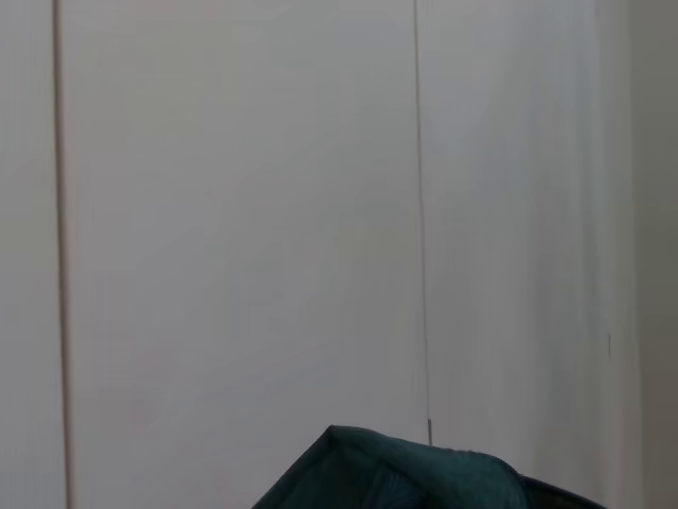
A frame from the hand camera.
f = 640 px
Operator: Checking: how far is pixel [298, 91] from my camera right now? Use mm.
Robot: Maybe 459 millimetres.
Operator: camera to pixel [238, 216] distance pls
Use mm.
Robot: 404 millimetres, roughly.
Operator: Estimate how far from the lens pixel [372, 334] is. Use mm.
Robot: Its depth is about 532 millimetres.
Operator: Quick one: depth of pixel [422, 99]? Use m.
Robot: I'd estimate 0.619 metres.
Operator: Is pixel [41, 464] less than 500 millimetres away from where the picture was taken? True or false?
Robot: True.
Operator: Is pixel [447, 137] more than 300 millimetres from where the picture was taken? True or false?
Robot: True.
